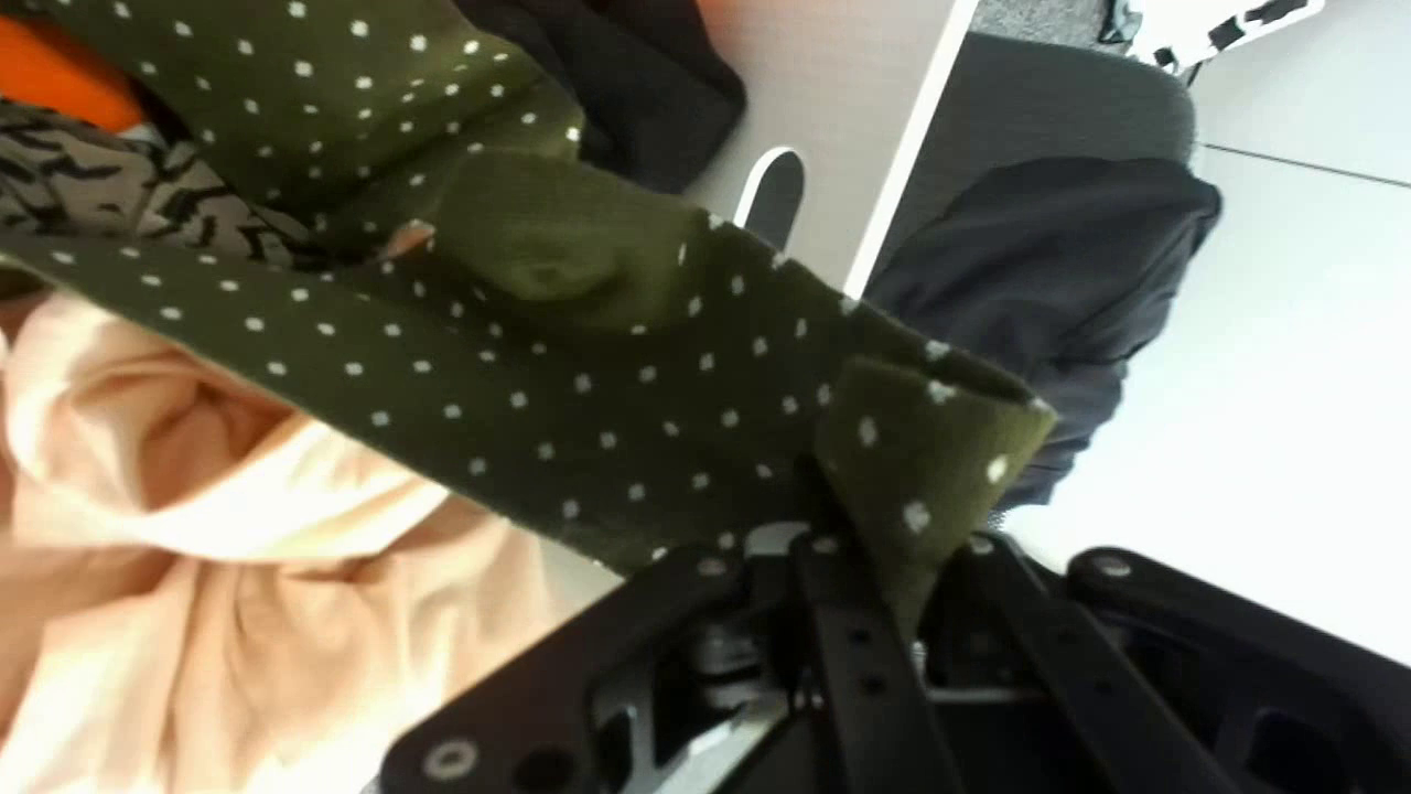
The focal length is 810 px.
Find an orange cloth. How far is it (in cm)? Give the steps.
Position in the image: (56, 75)
Edges: (58, 110), (80, 44)
Span in the image = √((80 - 58)² + (110 - 44)²) = 70 px
Real span ≈ 1.9 cm
Depth = focal length · real span / span in the image = 810 · 1.9 / 70 = 22.0 cm
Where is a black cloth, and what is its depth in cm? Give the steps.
Position in the image: (1036, 279)
Edges: (937, 220), (1126, 363)
Span in the image = √((1126 - 937)² + (363 - 220)²) = 237 px
Real span ≈ 10.6 cm
Depth = focal length · real span / span in the image = 810 · 10.6 / 237 = 36.2 cm
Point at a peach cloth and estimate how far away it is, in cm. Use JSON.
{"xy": [261, 597], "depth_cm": 24.5}
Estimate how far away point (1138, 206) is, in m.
0.358
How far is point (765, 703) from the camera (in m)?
0.126
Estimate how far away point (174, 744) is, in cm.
21.9
